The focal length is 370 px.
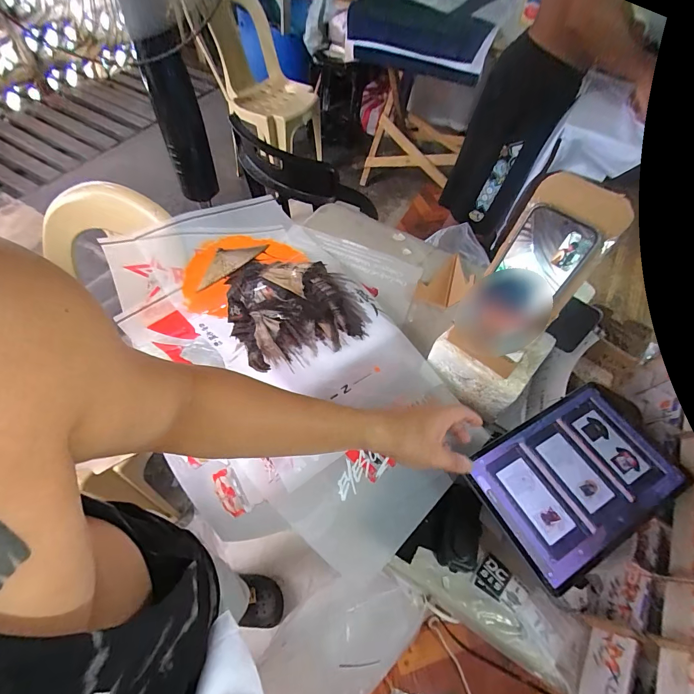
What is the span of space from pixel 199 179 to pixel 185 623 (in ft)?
3.36

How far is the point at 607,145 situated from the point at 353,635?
130.5cm

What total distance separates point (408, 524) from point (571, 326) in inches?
15.06

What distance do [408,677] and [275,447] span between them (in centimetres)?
108.2

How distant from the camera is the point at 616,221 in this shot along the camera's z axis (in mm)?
391

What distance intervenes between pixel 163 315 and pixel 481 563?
65.7 cm

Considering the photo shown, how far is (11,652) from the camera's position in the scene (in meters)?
0.14

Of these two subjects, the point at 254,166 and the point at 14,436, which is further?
the point at 254,166

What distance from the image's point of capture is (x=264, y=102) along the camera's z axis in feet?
6.59

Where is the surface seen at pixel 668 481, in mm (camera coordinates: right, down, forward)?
(400, 167, 456)

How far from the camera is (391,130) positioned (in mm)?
2198

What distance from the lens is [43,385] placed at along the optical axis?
0.486 feet

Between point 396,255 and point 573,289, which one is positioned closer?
point 573,289

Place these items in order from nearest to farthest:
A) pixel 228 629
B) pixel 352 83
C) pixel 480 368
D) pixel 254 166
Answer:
pixel 228 629, pixel 480 368, pixel 254 166, pixel 352 83

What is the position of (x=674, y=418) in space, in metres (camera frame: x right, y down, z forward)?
(0.504, 0.111, 0.563)

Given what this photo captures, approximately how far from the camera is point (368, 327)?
62.4 centimetres

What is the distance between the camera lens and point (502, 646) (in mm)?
461

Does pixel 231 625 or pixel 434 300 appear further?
pixel 434 300

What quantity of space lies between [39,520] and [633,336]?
836 mm

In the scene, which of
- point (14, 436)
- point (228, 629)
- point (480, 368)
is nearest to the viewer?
point (14, 436)

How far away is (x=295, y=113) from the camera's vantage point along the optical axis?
1.90 meters

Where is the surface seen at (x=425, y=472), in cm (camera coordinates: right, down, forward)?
(10.5, 16.7, 48.6)

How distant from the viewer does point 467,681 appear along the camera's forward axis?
103.3cm
